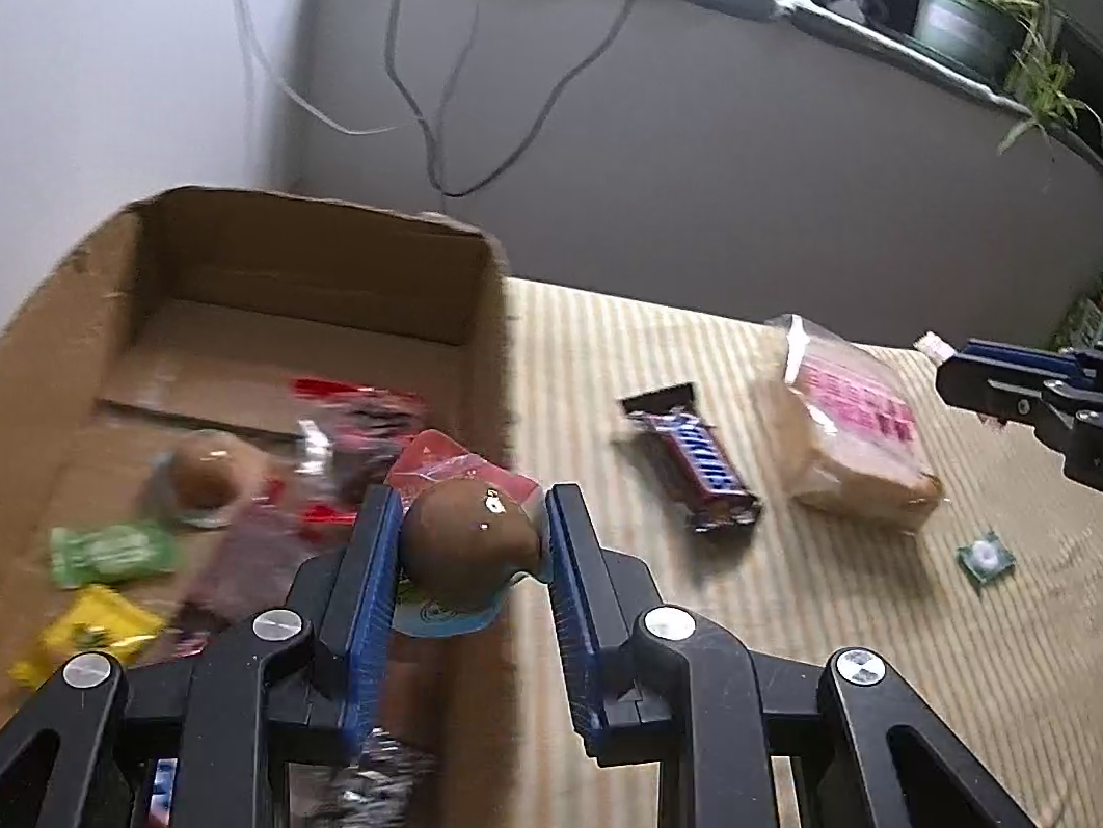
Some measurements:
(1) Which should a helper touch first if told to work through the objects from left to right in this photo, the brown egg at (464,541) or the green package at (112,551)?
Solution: the green package
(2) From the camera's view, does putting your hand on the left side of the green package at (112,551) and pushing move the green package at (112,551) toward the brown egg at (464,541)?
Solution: yes
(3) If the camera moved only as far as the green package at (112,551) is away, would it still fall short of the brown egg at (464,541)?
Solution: no
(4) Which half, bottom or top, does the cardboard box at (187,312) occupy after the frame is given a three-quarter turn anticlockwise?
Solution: top
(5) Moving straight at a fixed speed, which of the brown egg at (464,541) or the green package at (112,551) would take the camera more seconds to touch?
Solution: the green package
